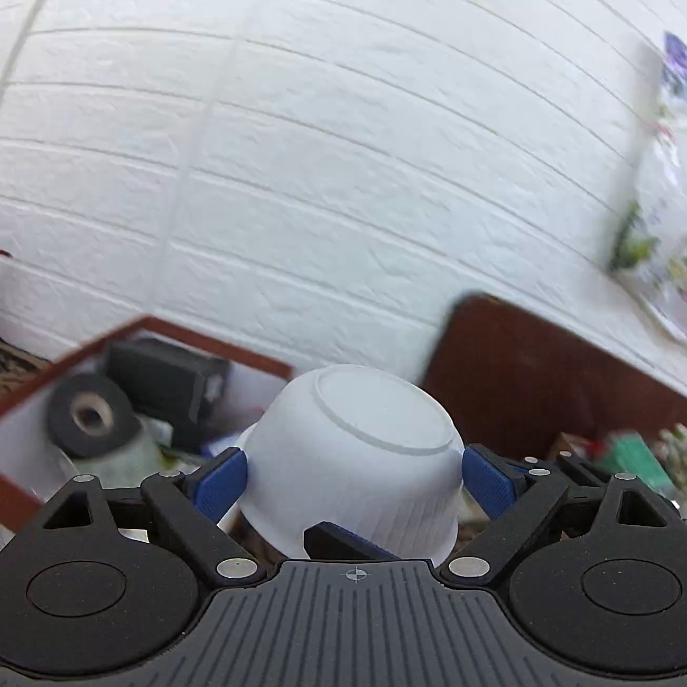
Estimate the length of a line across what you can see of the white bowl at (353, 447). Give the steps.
True span ~ 8.0 cm
Edges: (247, 458), (461, 468)
Apparent span = sqrt((461 - 247)**2 + (468 - 458)**2) = 214 px
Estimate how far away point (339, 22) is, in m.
0.298
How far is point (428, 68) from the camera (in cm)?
32.4
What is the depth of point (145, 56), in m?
0.288
